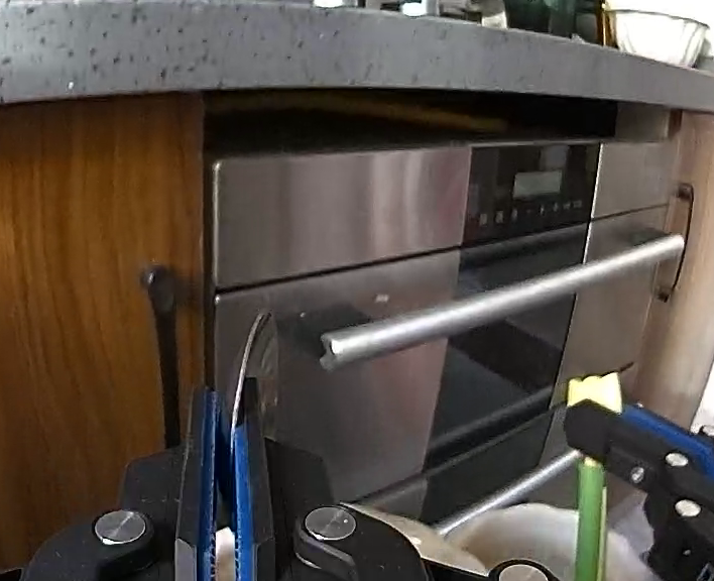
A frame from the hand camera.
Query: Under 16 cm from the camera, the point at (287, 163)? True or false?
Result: false
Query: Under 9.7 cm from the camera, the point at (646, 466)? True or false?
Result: false
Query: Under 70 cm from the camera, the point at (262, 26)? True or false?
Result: true
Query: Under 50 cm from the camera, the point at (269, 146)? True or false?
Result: true
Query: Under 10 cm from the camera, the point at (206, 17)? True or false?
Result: false
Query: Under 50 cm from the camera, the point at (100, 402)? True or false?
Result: true
